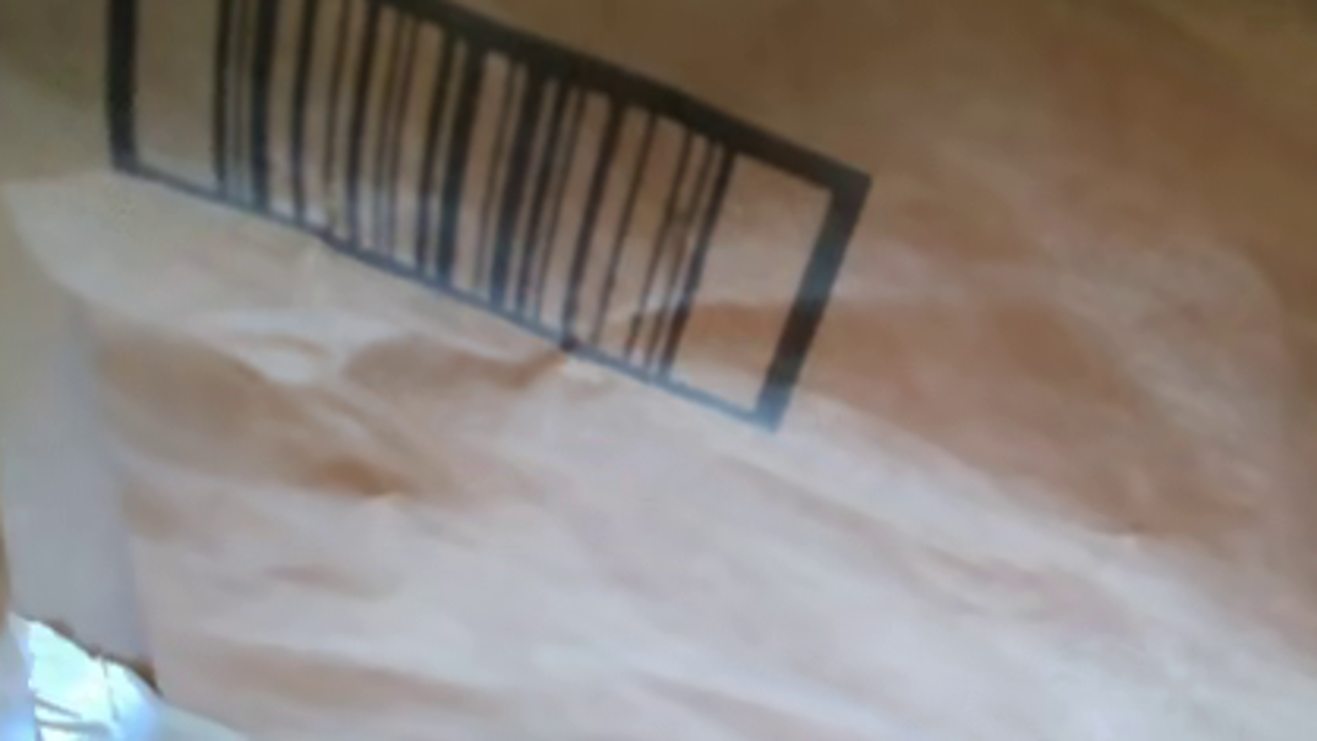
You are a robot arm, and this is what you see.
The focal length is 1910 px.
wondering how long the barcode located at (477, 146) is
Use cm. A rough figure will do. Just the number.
7

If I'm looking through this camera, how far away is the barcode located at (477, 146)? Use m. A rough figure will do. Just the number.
0.18

